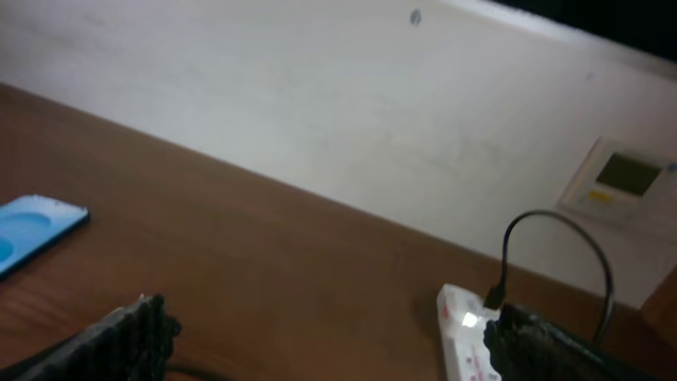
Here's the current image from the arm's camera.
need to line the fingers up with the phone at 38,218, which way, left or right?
Going by the photo, left.
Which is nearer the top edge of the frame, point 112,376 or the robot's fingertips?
The robot's fingertips are closer to the top edge than point 112,376.
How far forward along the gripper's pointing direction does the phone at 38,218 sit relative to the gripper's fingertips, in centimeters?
That'd be 23.9 cm.
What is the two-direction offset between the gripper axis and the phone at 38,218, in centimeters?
Move 31.4 cm left and 10.5 cm down.
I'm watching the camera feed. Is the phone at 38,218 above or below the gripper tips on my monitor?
In the photo, the phone at 38,218 is above the gripper tips.
